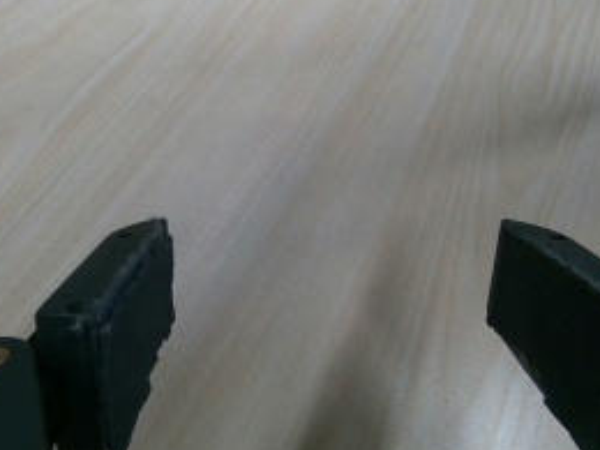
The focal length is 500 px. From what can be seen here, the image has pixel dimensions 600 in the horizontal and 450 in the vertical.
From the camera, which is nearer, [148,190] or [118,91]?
[148,190]

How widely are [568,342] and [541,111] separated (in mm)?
145

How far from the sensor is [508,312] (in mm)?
96

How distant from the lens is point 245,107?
18.9 cm

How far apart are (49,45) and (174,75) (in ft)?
0.179

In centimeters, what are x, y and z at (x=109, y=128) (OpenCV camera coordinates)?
(-6.9, -3.5, 17.9)

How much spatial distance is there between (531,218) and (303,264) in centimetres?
8.0

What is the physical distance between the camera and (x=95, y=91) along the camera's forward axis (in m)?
0.188

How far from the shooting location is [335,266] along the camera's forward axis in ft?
0.509

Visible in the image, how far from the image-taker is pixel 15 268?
0.147m

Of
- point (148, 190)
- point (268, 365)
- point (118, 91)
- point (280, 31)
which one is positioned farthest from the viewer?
point (280, 31)

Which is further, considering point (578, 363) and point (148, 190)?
point (148, 190)

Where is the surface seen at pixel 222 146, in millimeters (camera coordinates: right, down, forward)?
(-27, -28, 178)

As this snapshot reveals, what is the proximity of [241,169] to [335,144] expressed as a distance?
0.036 m

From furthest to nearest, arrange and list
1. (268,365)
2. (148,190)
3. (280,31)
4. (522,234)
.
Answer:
(280,31)
(148,190)
(268,365)
(522,234)

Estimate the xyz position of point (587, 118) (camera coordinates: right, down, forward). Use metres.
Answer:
(0.113, -0.042, 0.199)

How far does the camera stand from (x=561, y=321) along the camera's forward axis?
8.1cm

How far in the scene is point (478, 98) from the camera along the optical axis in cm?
20.0

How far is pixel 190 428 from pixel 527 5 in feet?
0.768

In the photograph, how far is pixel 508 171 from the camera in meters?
0.181

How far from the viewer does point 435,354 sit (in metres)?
0.142

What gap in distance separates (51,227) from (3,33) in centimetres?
10.3

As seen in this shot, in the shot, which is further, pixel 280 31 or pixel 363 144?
pixel 280 31
